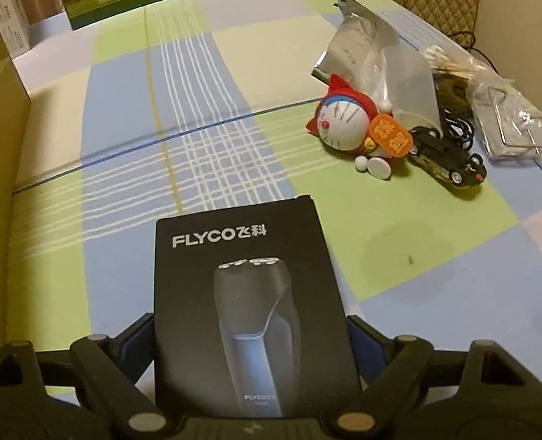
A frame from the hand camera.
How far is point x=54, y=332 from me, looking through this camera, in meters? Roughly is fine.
Roughly 0.17m from the viewpoint.
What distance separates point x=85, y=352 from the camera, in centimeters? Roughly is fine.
Depth: 8cm.
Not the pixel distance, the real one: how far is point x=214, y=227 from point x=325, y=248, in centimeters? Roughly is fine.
The distance is about 5cm.
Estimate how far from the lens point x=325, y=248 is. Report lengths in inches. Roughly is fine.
It's roughly 6in from the lens.
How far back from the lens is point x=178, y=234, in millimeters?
The depth is 155mm.
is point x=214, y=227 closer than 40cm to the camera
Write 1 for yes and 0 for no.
1
